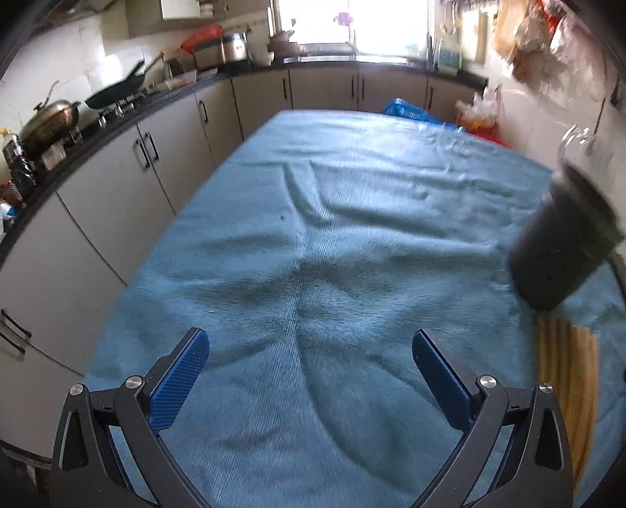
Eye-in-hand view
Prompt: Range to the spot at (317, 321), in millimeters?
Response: I'd estimate 137 millimeters.

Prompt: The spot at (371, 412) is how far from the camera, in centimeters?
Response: 10.2 centimeters or so.

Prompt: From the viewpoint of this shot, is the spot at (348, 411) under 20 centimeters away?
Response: yes

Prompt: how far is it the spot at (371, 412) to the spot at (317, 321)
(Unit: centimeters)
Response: Just about 6.1 centimeters.

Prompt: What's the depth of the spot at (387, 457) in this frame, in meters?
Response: Roughly 0.085 meters.

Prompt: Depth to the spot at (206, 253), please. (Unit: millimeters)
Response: About 175 millimeters.

